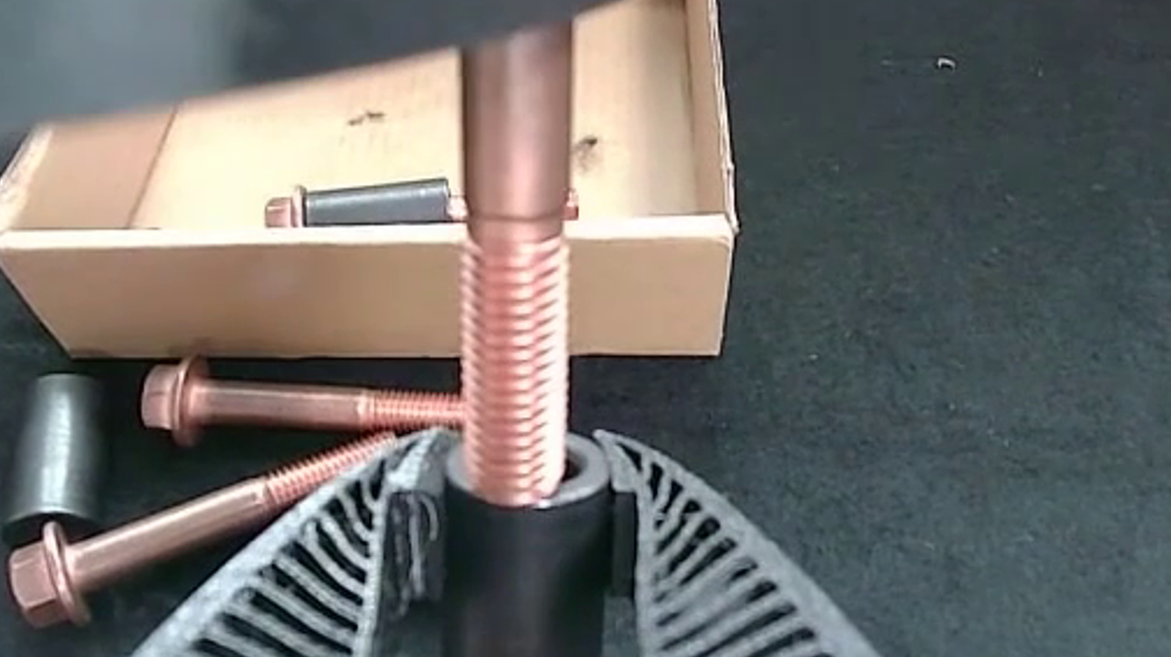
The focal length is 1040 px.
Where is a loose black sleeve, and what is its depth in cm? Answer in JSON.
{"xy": [54, 451], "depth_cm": 21.8}
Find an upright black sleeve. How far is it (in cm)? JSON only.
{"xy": [526, 637], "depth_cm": 11.9}
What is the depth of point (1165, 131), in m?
0.296
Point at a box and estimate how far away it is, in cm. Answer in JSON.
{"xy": [377, 293], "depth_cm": 22.6}
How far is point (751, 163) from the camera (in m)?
0.290
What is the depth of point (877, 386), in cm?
23.9
